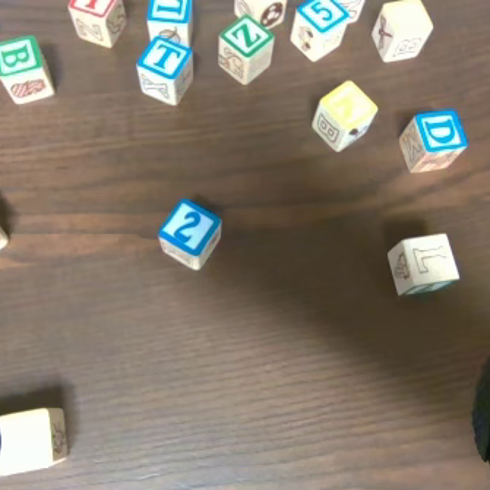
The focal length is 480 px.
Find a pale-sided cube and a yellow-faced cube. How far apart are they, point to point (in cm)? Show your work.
Pale-sided cube: at (421, 262), depth ≈ 29.3 cm
Yellow-faced cube: at (347, 110), depth ≈ 32.4 cm
Gap in the image plane ≈ 11.1 cm
Depth gap = 32.4 − 29.3 = 3.1 cm
Distance = √(gap in the image plane² + depth gap²) = √(11.1² + 3.1²) = 11.5 cm
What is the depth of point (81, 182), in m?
0.333
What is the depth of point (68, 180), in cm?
33.3
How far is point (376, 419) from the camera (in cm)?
29.3
